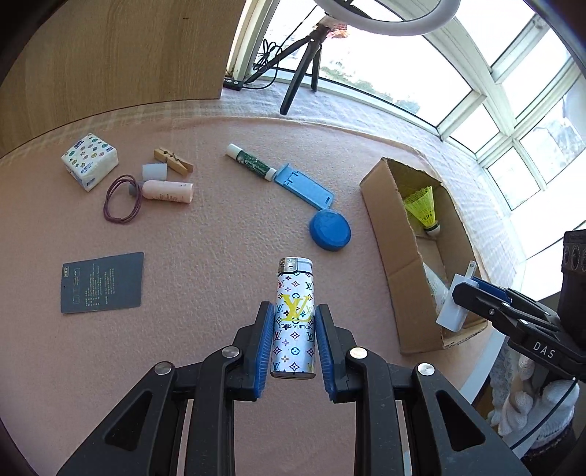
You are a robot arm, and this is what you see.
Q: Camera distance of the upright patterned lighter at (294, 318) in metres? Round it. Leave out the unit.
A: 0.11
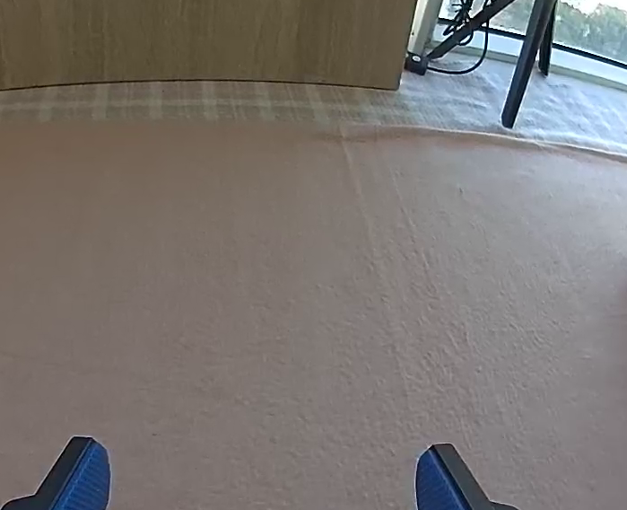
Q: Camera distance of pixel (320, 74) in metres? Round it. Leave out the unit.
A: 0.53
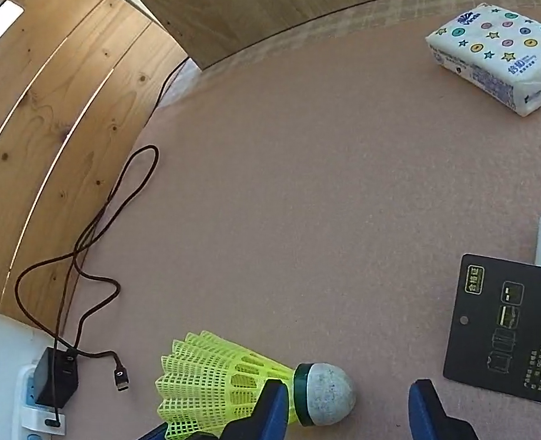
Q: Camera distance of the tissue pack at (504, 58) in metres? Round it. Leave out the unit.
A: 0.14
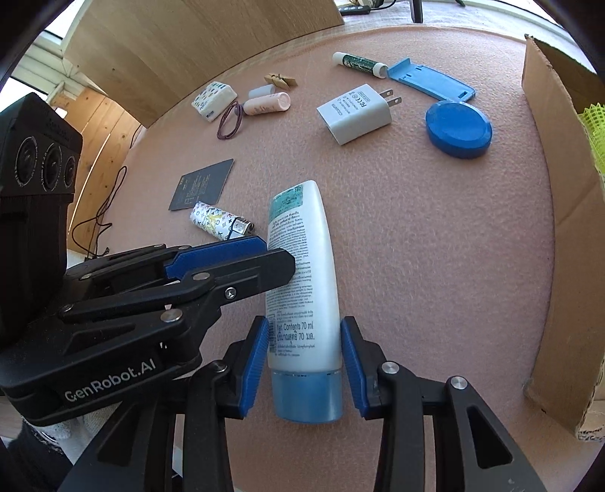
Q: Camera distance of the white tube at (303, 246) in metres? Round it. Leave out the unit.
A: 0.11
